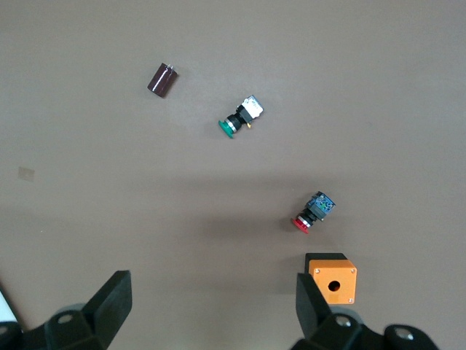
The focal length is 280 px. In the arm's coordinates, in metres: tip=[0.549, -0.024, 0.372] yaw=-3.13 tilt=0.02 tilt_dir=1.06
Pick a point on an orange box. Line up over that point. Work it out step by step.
Orange box: pixel (332, 278)
Spot straight below the gripper: (229, 181)
Error right in the picture: about 0.183 m
Error up in the picture: about -0.168 m
Picture right, in the arm's axes = (cos(yaw), sin(yaw)) = (cos(-3.13), sin(-3.13)) = (-1.000, -0.012)
Picture up, in the arm's axes = (-sin(yaw), cos(yaw)) = (0.012, -1.000)
Move = error right * picture right + error up * picture up = 0.183 * (-1.000, -0.012) + (-0.168) * (0.012, -1.000) = (-0.185, 0.166) m
New position = tip + move = (0.549, -0.024) + (-0.185, 0.166) = (0.364, 0.142) m
Distance to move = sqrt((-0.185)^2 + 0.166^2) = 0.249 m
Already lined up (within 0.02 m)? 0.249 >= 0.02, so no
